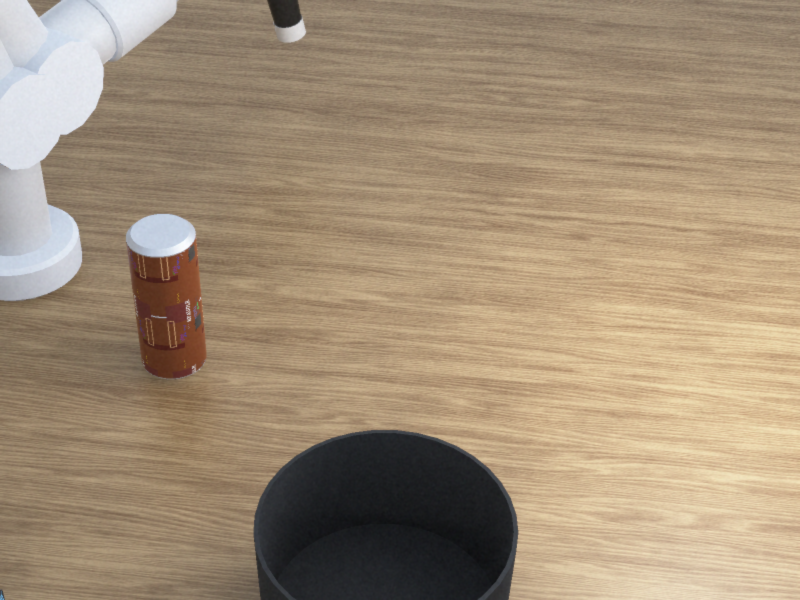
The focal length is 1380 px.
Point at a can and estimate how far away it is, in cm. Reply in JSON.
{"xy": [167, 295], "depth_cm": 106.4}
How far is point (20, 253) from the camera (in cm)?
118.9
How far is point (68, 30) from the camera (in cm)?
114.6
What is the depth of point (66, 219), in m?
1.231
